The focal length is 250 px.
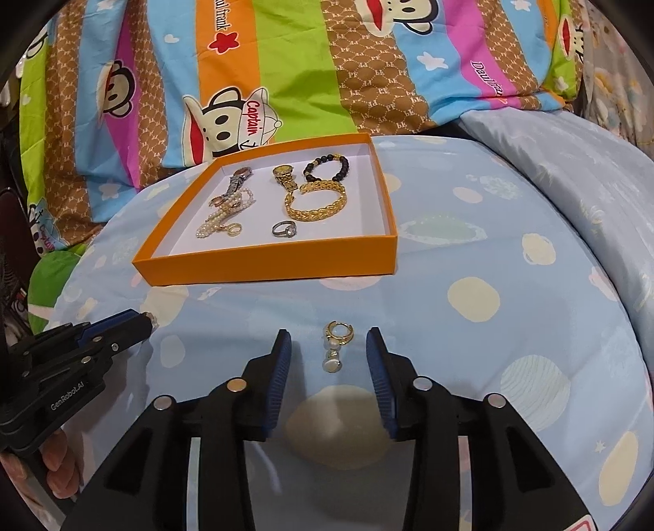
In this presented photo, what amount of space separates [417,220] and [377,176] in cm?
6.5

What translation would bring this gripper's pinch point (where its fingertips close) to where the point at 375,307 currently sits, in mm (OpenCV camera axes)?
(26, -17, 16)

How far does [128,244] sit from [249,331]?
0.801ft

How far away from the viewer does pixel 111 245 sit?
263 mm

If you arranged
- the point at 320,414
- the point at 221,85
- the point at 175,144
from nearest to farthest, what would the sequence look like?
the point at 320,414
the point at 221,85
the point at 175,144

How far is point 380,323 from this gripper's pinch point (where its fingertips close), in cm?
3.1

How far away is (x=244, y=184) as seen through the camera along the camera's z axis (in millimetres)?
283

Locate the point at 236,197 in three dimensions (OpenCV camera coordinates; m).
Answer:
(-0.092, -0.077, 0.234)

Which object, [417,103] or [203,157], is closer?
[417,103]

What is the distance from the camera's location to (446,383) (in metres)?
0.108

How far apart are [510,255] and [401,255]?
8.7cm

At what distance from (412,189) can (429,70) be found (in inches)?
14.36

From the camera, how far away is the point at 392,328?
0.134m

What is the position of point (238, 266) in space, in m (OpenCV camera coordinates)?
(-0.060, -0.005, 0.161)

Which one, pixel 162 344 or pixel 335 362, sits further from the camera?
pixel 162 344

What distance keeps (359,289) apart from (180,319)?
12.8cm

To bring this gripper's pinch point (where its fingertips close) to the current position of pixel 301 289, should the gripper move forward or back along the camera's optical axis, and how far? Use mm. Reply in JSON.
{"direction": "forward", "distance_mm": 32}

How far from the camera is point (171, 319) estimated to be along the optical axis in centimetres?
16.0

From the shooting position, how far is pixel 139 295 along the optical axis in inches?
7.27

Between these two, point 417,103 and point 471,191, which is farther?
point 417,103

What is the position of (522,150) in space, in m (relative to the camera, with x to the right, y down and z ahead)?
(0.238, -0.152, 0.214)

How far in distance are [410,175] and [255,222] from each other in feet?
0.540

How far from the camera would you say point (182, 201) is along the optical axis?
233mm

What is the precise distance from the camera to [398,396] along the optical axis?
69 millimetres

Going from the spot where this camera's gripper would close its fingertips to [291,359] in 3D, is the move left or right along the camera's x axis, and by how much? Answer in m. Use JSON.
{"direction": "left", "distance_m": 0.021}

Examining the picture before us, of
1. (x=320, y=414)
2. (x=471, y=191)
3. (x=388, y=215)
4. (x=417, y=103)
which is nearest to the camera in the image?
(x=320, y=414)

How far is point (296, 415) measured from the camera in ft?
0.360
